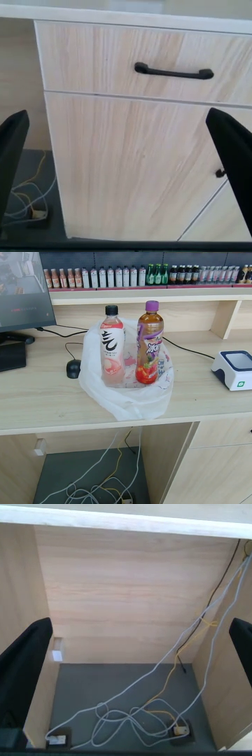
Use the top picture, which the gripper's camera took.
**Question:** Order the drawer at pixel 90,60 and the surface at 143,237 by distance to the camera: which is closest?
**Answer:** The drawer at pixel 90,60.

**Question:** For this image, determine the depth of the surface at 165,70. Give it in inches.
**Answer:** Around 15.9 in.

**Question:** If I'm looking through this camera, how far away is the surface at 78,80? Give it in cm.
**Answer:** Around 40.7 cm.

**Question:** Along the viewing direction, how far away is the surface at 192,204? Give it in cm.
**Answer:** Around 87.3 cm.

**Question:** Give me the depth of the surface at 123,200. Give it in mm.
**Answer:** Around 833 mm.

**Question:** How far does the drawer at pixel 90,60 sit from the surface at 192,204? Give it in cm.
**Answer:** Around 70.4 cm.

